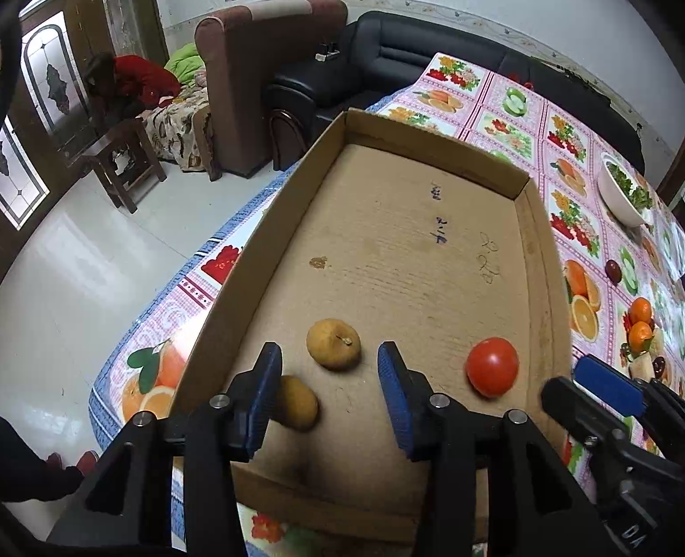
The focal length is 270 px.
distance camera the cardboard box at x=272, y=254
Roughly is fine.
about 17 cm

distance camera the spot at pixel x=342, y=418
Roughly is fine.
about 13 cm

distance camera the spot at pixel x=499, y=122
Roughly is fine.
about 34 cm

